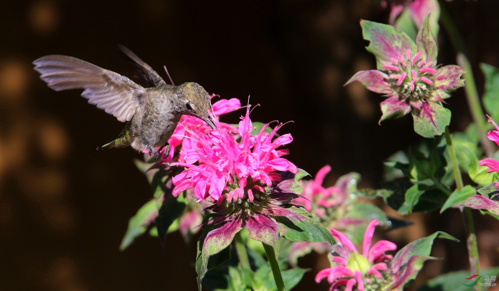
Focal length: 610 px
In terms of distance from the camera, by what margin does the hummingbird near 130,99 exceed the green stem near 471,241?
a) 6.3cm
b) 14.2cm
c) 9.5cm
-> a
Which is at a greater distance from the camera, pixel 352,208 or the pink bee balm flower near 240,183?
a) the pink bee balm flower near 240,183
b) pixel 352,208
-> b
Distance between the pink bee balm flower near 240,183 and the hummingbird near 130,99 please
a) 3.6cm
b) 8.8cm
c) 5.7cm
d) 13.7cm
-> d
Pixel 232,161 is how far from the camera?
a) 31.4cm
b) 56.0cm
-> a
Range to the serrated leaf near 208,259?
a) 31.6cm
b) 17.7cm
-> a
